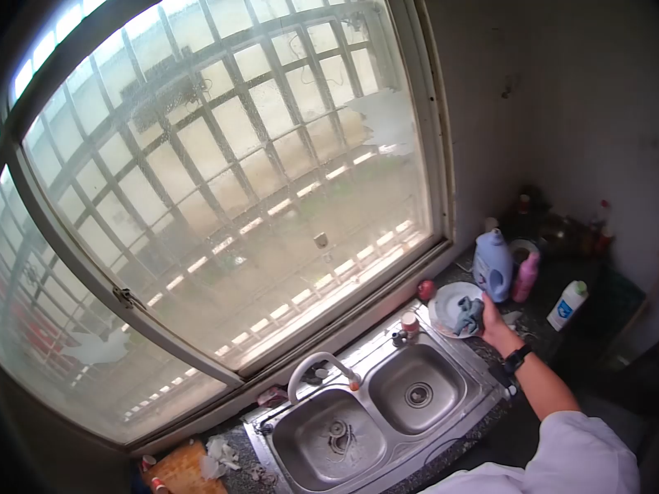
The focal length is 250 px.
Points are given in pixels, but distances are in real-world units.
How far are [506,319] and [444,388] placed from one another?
358mm

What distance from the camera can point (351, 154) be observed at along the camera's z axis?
2.458 ft

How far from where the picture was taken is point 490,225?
929 millimetres

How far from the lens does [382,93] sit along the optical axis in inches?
24.35

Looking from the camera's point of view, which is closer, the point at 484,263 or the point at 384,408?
the point at 484,263

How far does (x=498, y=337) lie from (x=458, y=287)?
43.5 centimetres

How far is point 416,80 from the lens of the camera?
0.561 meters

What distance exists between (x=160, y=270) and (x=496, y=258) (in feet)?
3.584

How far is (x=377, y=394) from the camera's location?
865 mm

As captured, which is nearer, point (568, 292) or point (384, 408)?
point (568, 292)

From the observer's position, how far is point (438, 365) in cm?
84.6

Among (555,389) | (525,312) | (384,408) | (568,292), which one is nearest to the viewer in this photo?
(555,389)

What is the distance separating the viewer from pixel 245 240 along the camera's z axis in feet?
2.526

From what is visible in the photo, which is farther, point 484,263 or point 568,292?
point 484,263

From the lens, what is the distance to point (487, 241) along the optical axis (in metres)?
0.708

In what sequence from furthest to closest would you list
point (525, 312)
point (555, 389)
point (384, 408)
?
point (384, 408), point (525, 312), point (555, 389)

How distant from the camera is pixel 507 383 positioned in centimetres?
38.2

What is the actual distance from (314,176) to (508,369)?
0.733 meters

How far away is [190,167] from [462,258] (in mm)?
1030

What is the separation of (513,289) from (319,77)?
940 mm

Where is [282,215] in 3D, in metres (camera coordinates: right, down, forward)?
(-0.147, -0.099, 0.780)

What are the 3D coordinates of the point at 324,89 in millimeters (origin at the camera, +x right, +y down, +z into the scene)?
(-26, -449, 626)

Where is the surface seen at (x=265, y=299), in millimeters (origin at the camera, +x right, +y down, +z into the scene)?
(-242, 192, 913)
